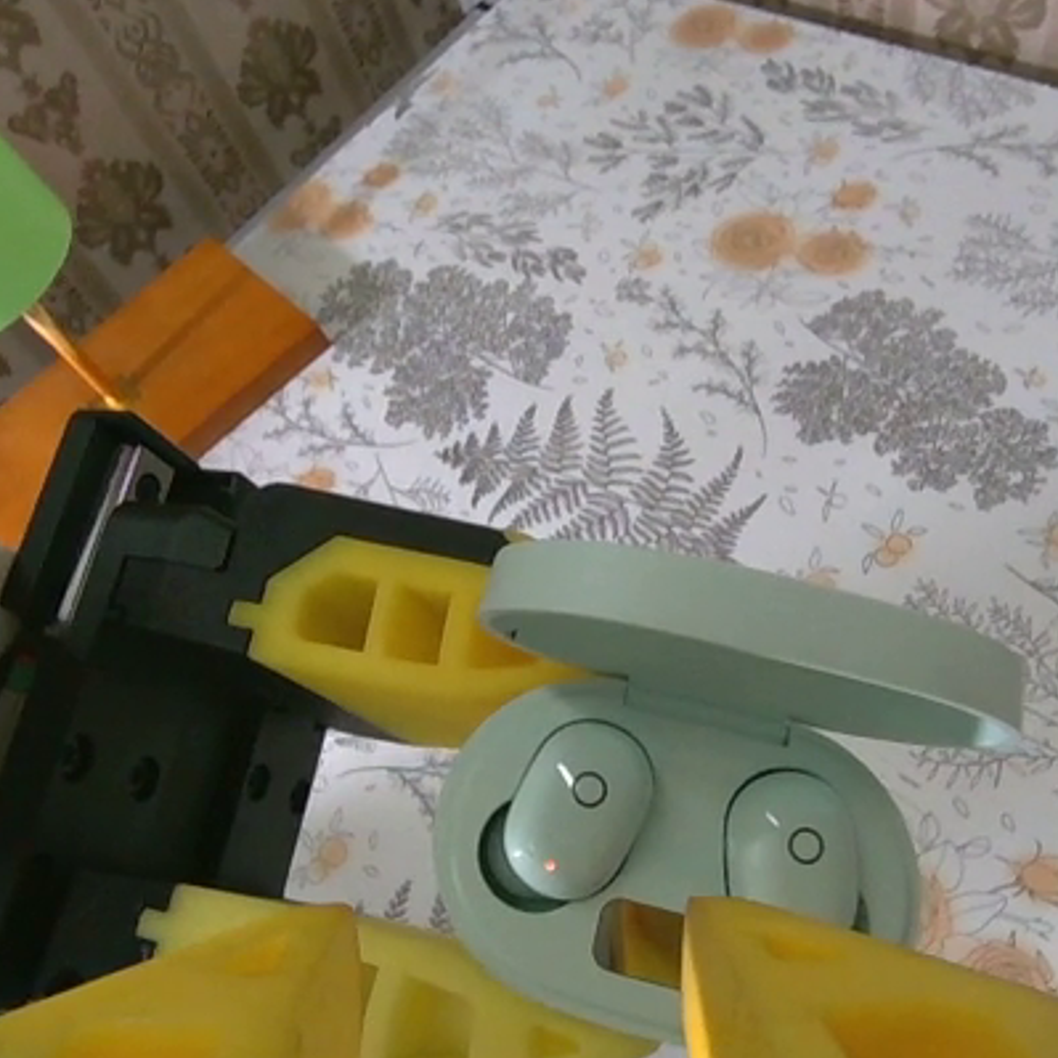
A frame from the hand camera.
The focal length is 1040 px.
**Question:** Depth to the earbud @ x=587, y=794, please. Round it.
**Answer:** 12 centimeters

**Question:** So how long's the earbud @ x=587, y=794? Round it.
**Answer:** 2 centimeters

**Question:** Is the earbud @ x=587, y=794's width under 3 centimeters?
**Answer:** Yes

